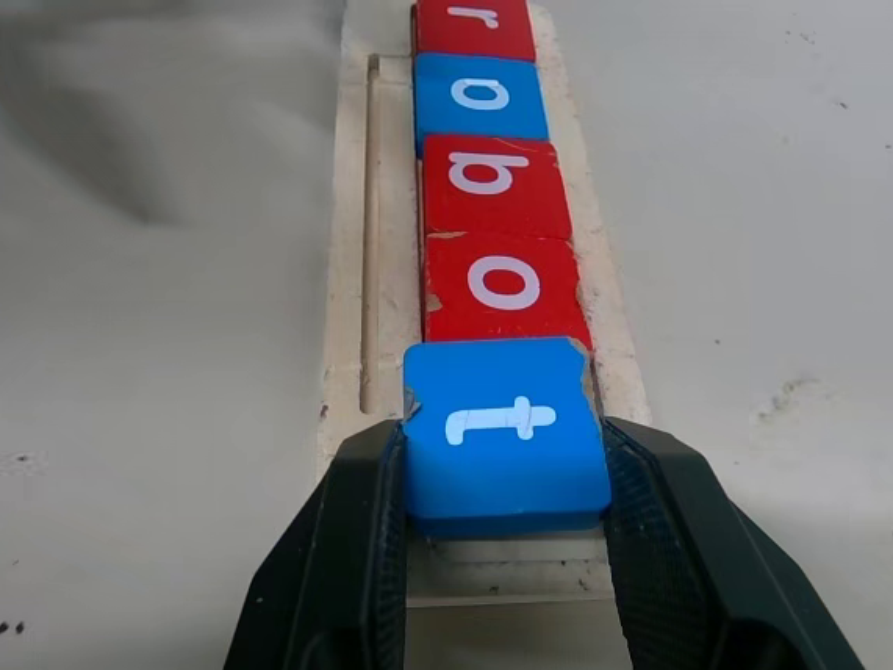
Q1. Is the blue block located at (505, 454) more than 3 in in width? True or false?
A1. false

